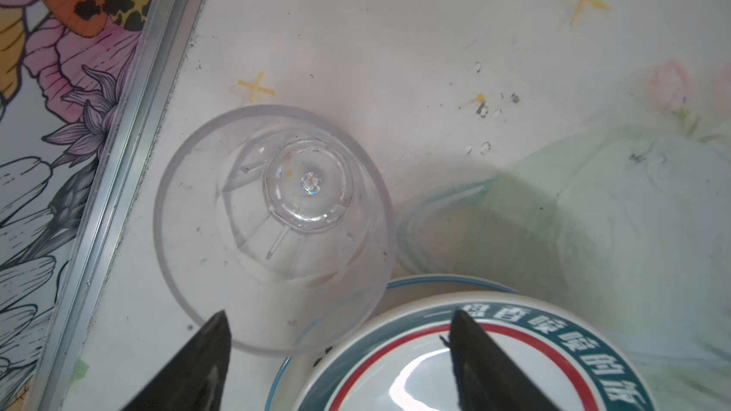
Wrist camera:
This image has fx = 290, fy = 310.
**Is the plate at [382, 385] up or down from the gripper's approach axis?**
Down

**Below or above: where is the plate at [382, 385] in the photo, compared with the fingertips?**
Below

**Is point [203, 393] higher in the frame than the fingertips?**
No

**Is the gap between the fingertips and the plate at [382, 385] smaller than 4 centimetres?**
No

